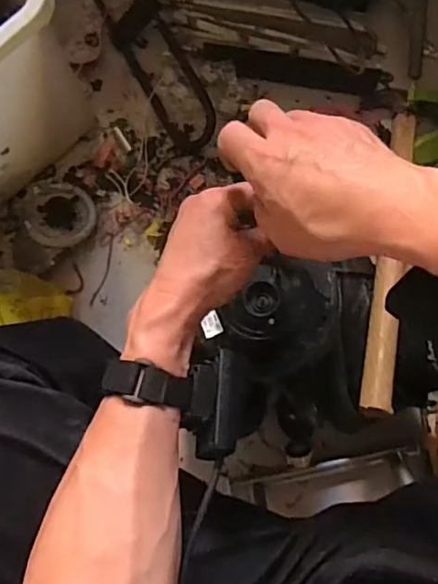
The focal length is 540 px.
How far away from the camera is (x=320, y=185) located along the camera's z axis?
305 mm

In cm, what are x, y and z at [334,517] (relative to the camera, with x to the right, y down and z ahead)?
(8.8, 17.0, 43.4)

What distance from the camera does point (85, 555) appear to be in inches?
12.15

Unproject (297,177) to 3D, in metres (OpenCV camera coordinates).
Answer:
(0.045, -0.067, 0.311)

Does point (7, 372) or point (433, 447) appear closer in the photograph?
point (7, 372)

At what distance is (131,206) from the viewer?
0.799 m

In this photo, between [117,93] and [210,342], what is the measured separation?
18.53 inches

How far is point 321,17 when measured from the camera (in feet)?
2.398

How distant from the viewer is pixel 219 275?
38.9cm

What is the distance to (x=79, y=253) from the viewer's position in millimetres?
787

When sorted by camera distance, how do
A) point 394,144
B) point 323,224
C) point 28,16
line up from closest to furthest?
point 323,224 → point 28,16 → point 394,144

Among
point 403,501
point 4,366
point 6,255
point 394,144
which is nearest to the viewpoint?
point 4,366

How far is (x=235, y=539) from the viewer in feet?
1.374

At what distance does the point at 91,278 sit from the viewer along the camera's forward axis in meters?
0.792

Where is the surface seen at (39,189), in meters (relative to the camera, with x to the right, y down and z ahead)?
(-0.264, -0.152, 0.793)

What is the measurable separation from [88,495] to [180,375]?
3.69 inches

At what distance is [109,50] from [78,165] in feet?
0.625

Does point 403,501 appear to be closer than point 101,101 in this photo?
Yes

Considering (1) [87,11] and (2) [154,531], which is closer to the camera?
(2) [154,531]

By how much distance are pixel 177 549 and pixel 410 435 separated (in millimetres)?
468

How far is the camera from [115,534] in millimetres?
317

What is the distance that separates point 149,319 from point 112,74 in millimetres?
587

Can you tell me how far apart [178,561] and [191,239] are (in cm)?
20.6
